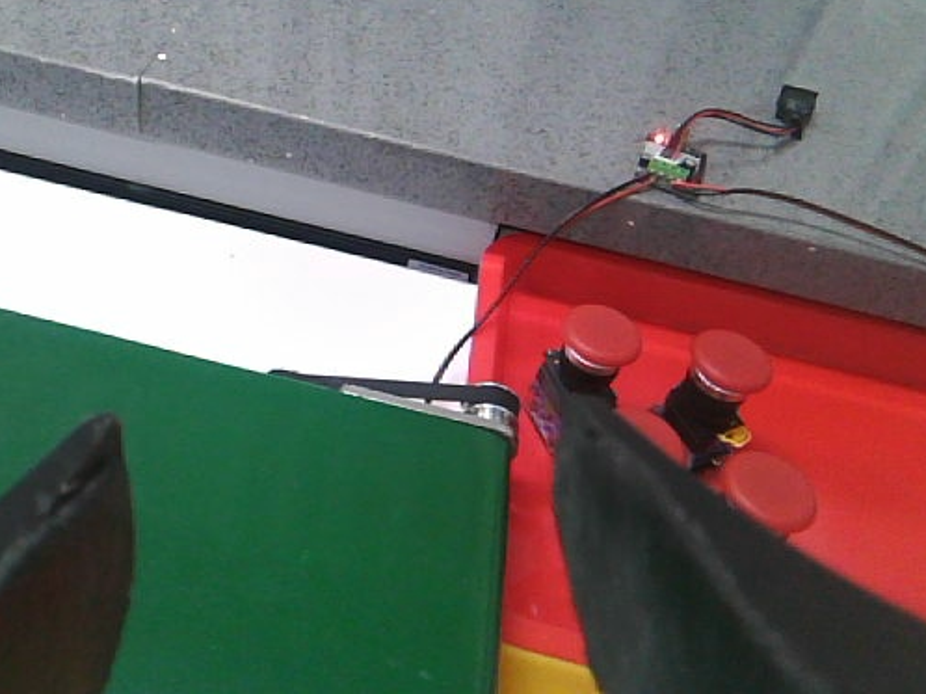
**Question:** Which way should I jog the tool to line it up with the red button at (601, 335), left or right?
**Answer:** right

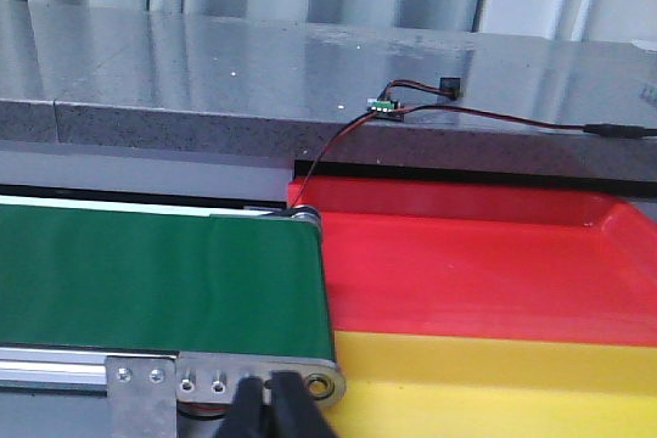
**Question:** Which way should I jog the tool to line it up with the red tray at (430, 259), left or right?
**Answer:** right

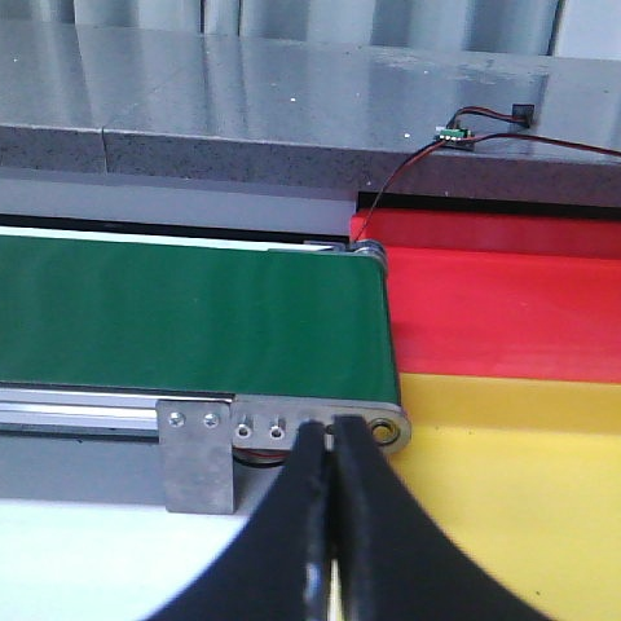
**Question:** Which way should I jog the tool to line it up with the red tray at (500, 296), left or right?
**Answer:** right

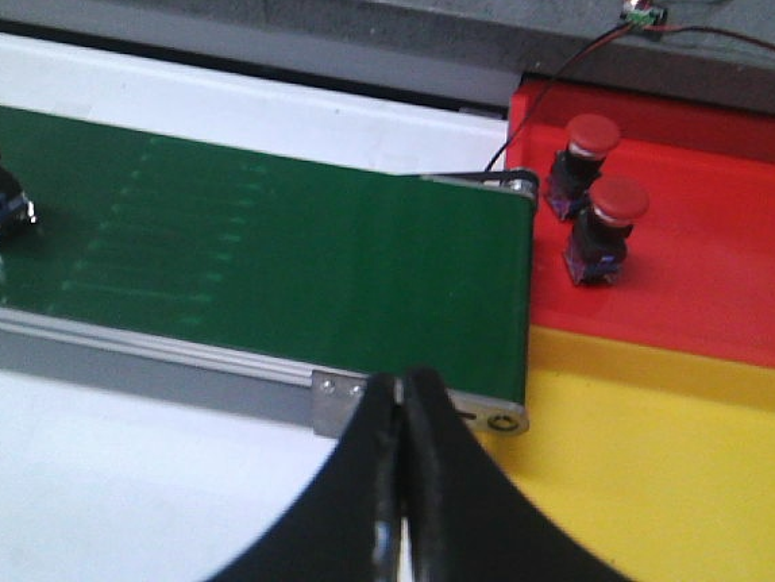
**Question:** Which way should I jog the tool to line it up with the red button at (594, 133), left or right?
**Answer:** right

